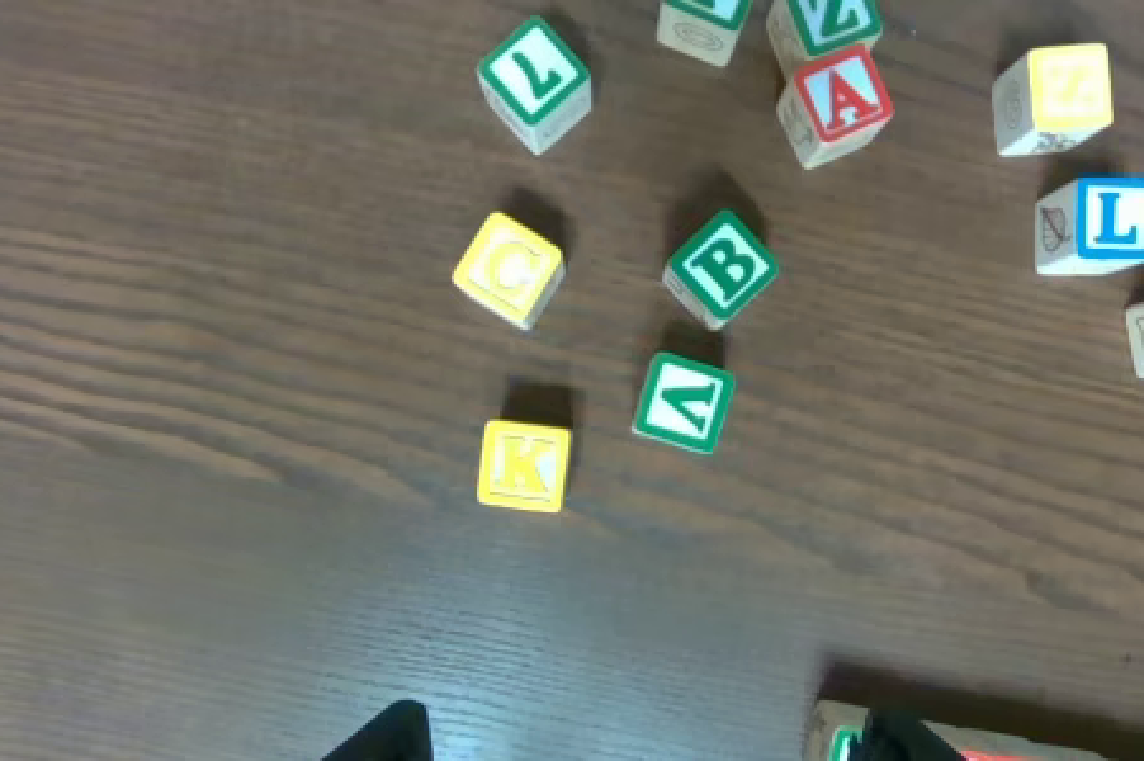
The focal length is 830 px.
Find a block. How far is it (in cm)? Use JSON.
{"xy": [533, 72], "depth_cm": 29.1}
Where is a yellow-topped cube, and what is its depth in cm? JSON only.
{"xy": [511, 270], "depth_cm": 29.3}
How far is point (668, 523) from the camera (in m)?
0.327
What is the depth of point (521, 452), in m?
0.294
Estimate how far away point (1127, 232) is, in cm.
30.1
